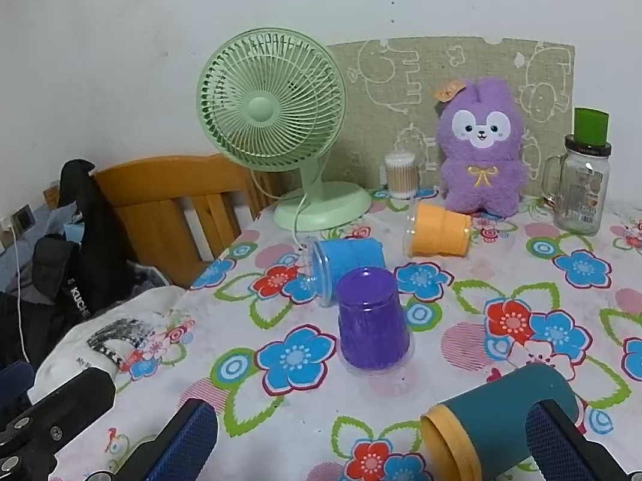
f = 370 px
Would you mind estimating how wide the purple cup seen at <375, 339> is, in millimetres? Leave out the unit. 57
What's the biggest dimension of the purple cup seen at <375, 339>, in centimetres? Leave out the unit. 9.5
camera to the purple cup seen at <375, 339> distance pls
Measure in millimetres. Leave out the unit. 319
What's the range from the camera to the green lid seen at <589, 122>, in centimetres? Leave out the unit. 40.3
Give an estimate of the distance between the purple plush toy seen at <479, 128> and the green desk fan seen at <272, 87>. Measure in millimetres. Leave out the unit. 309
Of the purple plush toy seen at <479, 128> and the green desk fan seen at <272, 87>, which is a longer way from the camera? purple plush toy
